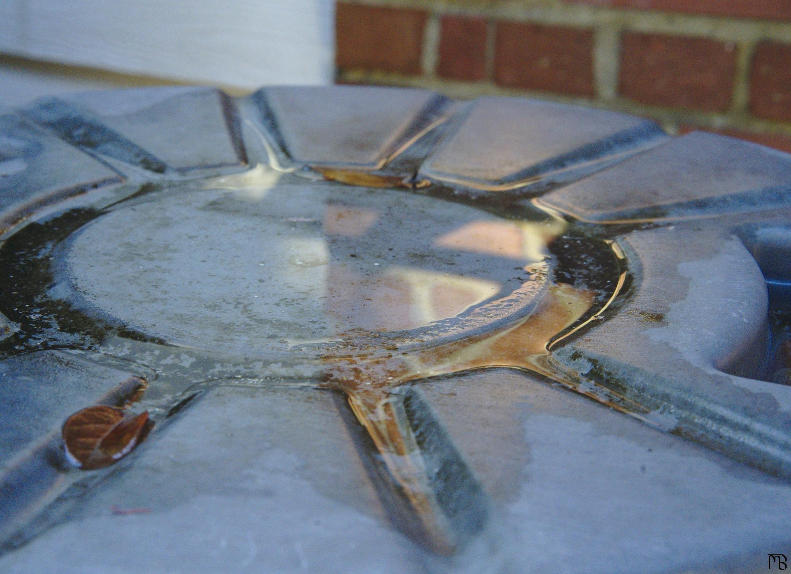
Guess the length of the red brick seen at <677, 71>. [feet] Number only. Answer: 0.6
